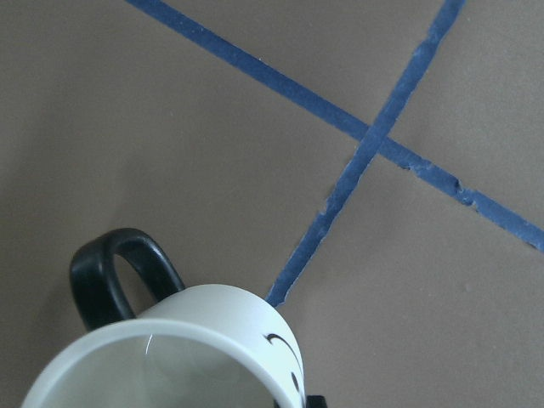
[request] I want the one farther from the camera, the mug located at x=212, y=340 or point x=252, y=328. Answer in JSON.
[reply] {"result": "point x=252, y=328"}
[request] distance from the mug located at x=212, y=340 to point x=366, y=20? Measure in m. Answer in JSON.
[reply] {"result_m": 0.173}
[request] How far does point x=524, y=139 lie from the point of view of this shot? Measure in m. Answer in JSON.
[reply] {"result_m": 0.201}
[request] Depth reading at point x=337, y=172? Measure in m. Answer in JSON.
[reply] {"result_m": 0.203}
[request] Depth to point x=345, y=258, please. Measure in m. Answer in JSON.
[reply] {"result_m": 0.203}
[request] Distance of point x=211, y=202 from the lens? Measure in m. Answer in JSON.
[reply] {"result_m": 0.205}
